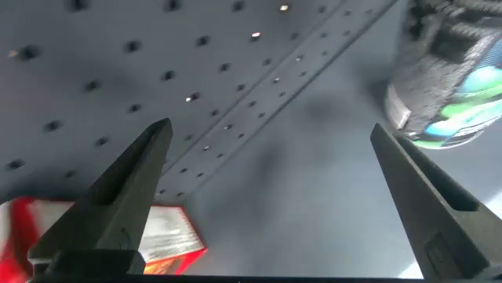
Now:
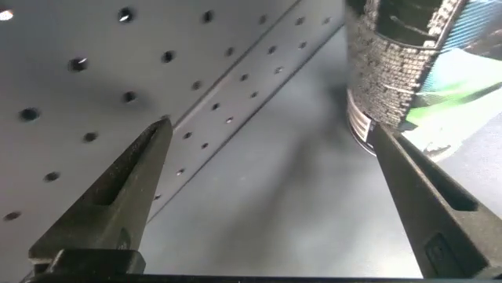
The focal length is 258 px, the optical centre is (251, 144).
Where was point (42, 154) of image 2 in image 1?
[197, 75]
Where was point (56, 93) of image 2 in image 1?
[221, 26]
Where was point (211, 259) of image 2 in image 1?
[285, 186]
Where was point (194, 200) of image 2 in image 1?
[269, 140]
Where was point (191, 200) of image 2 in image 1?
[267, 141]
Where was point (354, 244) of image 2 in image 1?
hidden
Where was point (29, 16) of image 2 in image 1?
out of view
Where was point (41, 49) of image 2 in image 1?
out of view
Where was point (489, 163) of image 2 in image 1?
out of view
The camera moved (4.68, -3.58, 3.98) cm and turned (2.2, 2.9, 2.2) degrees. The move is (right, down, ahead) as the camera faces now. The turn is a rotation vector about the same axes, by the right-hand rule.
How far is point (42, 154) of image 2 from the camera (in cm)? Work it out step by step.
Same point in image 1: (197, 75)
Lens distortion: small
With the camera's turn undone = (197, 75) rotated by (-2.2, -2.9, -2.2) degrees = (181, 87)
Disparity in x = 181 - 42 = 139 px
Pixels from centre = 181 - 251 = -70 px
Depth = (focal length * move right - pixels from centre * move ahead) / disparity = (258 * 4.68 - (-70) * 3.98) / 139 = (1207.44 - (-278.6)) / 139 = 1486.04 / 139 = 10.7 cm
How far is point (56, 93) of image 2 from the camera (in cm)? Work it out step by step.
Same point in image 1: (221, 26)
Lens distortion: small
With the camera's turn undone = (221, 26) rotated by (-2.2, -2.9, -2.2) degrees = (204, 38)
Disparity in x = 204 - 56 = 148 px
Pixels from centre = 204 - 251 = -47 px
Depth = (focal length * move right - pixels from centre * move ahead) / disparity = (258 * 4.68 - (-47) * 3.98) / 148 = (1207.44 - (-187.06)) / 148 = 1394.5 / 148 = 9.4 cm
